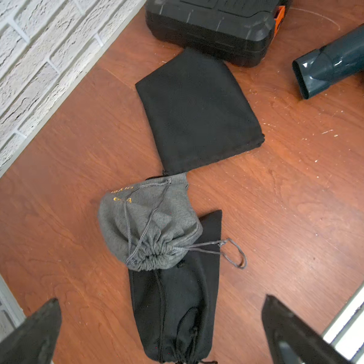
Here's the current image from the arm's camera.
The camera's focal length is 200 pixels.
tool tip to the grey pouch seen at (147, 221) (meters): 0.17
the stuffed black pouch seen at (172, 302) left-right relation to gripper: right
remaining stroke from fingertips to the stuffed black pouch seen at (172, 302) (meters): 0.14
